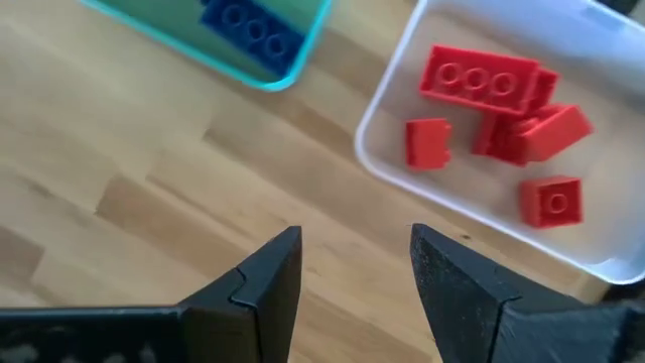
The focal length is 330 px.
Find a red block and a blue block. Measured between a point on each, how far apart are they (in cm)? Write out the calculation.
Red block: at (549, 195), depth ≈ 22.8 cm
Blue block: at (240, 20), depth ≈ 21.0 cm
Difference in the image plane ≈ 24.1 cm
Depth difference = 22.8 − 21.0 = 1.8 cm
Distance = √(difference in the image plane² + depth difference²) = √(24.1² + 1.8²) = 24.2 cm
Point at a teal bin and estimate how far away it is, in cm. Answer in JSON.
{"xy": [162, 18], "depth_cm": 23.1}
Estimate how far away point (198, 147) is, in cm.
24.4
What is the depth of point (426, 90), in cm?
21.9
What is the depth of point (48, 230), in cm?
25.1
